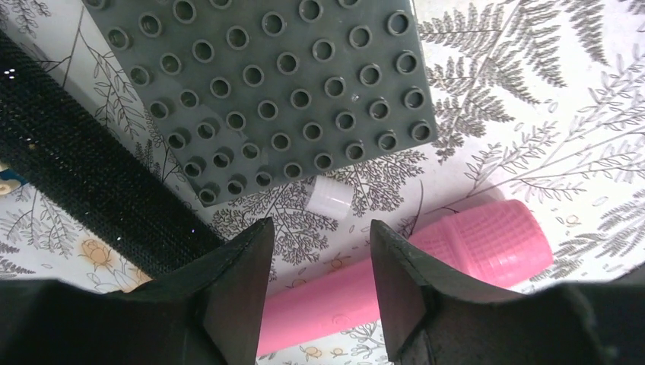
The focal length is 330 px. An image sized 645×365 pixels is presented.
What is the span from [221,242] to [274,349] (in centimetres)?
7.4

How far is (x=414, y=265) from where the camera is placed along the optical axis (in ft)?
0.299

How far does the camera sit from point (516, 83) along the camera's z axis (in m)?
0.152

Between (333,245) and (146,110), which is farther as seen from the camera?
(333,245)

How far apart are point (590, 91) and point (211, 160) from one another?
0.185 meters

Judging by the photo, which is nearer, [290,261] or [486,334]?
[486,334]

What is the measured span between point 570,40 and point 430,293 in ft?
0.473

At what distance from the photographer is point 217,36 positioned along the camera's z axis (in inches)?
5.36

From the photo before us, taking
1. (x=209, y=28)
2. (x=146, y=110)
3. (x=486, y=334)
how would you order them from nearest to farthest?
1. (x=486, y=334)
2. (x=209, y=28)
3. (x=146, y=110)

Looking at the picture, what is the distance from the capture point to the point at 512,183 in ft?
0.581

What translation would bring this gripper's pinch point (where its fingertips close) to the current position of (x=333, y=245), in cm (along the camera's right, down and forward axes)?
(0.8, 1.8, 5.1)

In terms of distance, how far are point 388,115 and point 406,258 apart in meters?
0.074

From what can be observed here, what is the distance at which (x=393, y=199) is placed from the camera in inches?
7.24

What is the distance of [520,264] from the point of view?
0.150 m

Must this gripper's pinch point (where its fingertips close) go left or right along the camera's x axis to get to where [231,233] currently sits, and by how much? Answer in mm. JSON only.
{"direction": "left", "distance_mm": 54}

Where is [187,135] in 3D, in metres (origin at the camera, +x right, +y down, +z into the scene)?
(-0.066, -0.024, 0.157)

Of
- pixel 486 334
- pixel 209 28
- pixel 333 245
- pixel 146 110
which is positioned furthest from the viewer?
pixel 333 245

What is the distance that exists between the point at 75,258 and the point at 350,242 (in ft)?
0.585

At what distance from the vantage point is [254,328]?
99 mm

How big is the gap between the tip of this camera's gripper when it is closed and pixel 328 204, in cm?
1.9

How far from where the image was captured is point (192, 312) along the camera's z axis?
0.176ft

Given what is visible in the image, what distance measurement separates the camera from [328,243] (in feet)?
0.655

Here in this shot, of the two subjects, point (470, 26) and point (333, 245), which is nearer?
point (470, 26)

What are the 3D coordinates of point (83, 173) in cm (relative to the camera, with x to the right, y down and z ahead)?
(-10.6, -0.5, 14.2)

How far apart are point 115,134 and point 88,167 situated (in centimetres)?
3.3

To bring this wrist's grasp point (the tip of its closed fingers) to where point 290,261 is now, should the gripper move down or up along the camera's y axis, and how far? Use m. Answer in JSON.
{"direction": "down", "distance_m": 0.029}

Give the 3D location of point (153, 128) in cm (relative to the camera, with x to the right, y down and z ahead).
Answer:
(-8.8, -3.0, 16.7)
